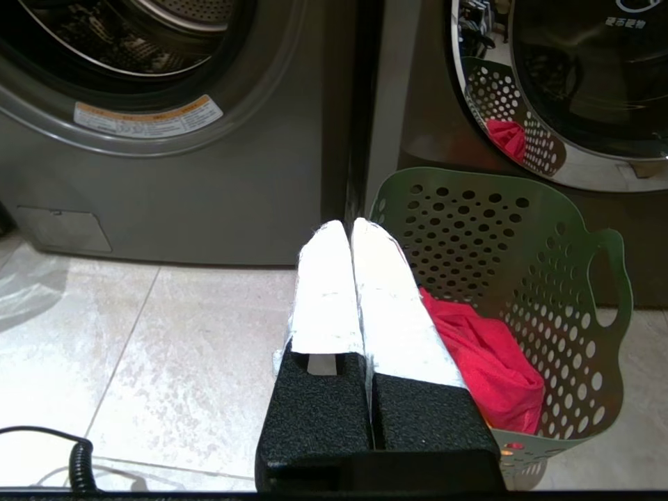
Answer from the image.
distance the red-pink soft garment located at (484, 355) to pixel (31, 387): 29 in
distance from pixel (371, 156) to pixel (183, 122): 12 in
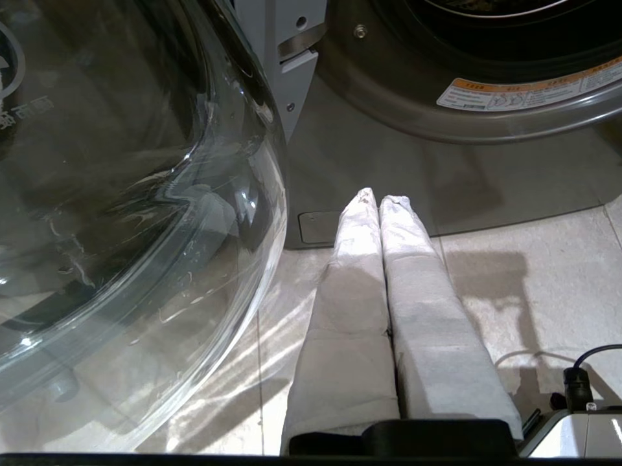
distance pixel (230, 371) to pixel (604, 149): 25 in
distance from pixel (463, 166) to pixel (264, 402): 18 in
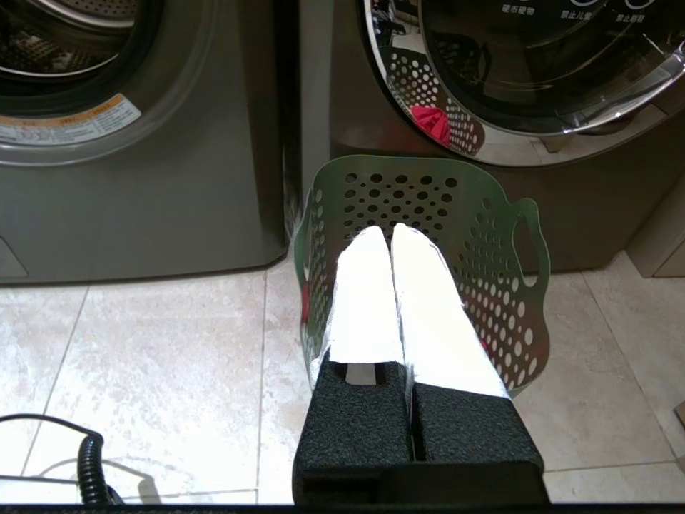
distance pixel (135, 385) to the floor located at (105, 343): 4 in
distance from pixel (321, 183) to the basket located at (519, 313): 13 in
